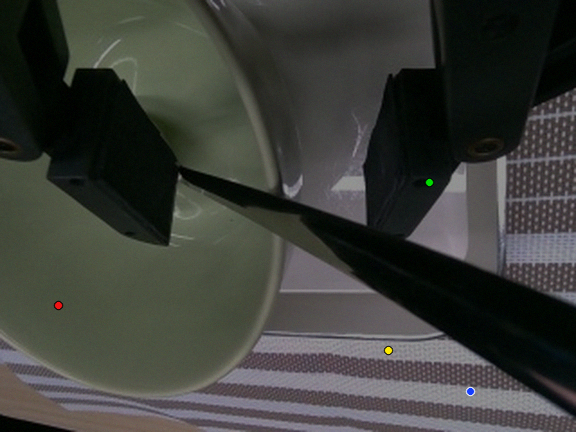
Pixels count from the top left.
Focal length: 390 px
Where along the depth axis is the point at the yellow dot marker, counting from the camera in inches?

6.3 inches

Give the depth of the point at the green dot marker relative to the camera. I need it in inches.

2.8 inches

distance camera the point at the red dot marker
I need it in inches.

5.0 inches

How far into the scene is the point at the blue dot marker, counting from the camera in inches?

6.1 inches

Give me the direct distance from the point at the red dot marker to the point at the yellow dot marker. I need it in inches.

4.8 inches

